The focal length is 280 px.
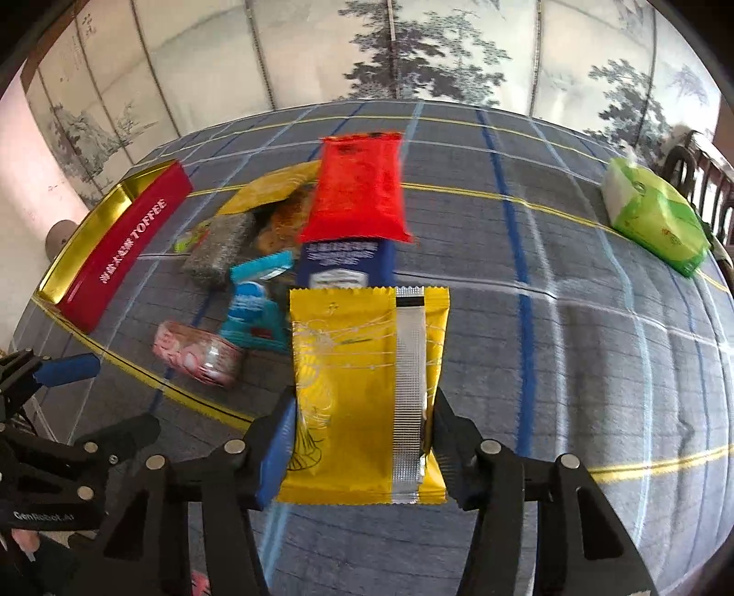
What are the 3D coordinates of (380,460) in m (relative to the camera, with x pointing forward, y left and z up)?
(0.097, -0.007, -0.055)

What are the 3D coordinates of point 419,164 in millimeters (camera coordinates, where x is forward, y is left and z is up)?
(252, -59, 154)

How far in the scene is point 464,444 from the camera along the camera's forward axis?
77 mm

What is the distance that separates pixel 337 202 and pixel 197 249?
0.360 feet

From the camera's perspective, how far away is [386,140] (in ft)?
0.577

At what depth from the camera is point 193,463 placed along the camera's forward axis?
6.7 centimetres

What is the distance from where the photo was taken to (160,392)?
0.143 m

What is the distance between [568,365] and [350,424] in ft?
0.402

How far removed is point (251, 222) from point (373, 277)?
110mm

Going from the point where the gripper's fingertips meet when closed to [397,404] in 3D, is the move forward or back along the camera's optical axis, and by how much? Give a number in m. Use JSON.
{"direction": "back", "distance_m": 0.025}

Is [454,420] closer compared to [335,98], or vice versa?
[454,420]

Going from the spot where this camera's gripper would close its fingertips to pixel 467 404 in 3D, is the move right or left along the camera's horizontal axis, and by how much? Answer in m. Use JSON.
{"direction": "right", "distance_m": 0.050}

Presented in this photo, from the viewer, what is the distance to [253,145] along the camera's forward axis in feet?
1.145

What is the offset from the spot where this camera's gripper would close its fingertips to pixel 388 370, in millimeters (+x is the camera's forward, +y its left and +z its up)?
(-19, -10, 15)

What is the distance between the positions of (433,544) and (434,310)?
10.7 cm

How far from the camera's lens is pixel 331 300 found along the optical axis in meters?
0.124

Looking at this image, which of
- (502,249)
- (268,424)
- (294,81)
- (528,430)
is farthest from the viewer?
(294,81)

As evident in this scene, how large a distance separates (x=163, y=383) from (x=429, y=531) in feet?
0.571

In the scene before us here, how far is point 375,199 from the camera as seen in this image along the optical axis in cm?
14.9

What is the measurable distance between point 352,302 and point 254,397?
74 millimetres

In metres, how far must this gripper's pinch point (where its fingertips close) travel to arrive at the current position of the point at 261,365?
0.061

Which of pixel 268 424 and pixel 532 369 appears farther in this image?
pixel 532 369

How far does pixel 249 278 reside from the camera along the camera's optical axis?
16.3 cm

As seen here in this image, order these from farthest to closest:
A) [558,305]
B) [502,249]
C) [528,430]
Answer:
[502,249] > [558,305] > [528,430]

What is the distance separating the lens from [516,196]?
0.696 ft

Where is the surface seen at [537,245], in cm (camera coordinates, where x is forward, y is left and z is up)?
(17.7, -13.2, 5.4)

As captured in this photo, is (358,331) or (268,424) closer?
(268,424)
